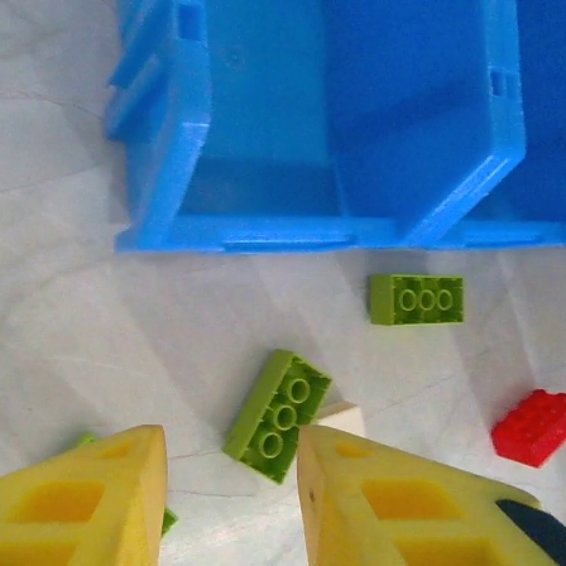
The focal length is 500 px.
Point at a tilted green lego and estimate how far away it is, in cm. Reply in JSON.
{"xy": [277, 415], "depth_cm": 26.1}
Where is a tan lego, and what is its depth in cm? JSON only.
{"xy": [341, 415], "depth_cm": 28.6}
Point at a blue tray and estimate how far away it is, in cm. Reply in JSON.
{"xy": [210, 231], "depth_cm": 21.1}
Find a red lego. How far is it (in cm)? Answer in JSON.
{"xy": [536, 427], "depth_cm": 35.0}
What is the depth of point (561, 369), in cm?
40.5
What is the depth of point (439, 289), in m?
0.319
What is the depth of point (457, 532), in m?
0.057
